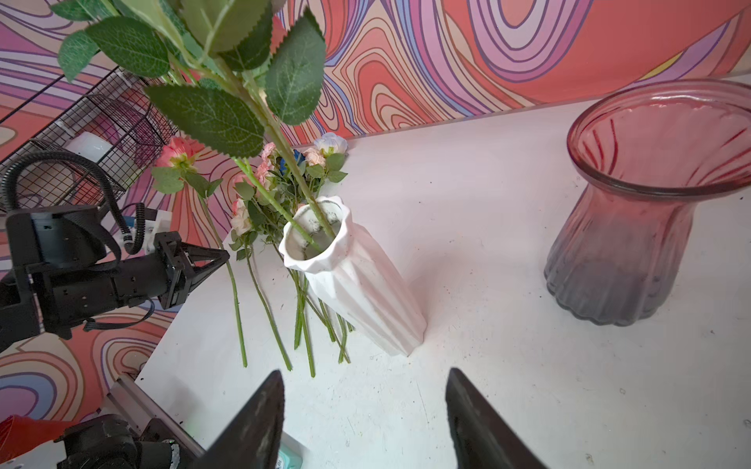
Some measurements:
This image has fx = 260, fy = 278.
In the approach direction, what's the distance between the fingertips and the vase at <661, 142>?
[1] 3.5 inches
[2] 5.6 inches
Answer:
2
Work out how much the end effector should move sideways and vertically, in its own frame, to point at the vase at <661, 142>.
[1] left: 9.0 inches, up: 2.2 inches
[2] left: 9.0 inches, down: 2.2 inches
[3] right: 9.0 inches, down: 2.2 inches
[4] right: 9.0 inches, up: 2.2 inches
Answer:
4
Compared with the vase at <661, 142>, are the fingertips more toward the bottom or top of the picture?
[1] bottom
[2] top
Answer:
1
